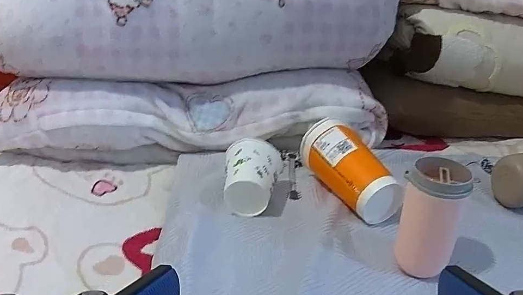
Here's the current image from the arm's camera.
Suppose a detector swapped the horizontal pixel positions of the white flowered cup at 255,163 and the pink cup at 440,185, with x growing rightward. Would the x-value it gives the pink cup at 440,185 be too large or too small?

Too small

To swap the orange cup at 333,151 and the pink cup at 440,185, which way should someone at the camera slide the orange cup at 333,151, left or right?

Right

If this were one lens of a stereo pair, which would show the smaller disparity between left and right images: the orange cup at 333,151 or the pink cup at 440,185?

The orange cup

